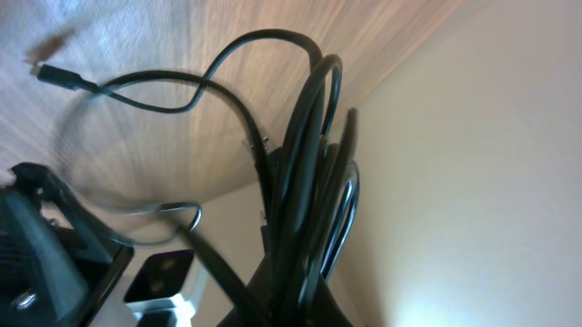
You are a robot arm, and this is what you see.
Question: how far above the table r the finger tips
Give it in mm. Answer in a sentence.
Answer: The drop is 180 mm.

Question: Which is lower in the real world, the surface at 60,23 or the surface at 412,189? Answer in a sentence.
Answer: The surface at 60,23 is lower.

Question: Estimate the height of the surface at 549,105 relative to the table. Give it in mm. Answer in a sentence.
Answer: Its height is 175 mm.

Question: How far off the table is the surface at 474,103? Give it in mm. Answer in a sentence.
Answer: It's 126 mm up.

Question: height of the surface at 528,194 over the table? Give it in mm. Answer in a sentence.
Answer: It's 279 mm up.

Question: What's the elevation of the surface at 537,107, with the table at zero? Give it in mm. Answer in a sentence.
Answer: It's 172 mm up.

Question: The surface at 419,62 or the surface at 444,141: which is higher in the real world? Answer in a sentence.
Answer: The surface at 444,141 is higher.

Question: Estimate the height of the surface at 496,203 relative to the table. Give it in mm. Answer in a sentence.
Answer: It's 282 mm up.

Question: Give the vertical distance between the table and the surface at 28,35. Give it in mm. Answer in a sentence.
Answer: It's 0 mm up.

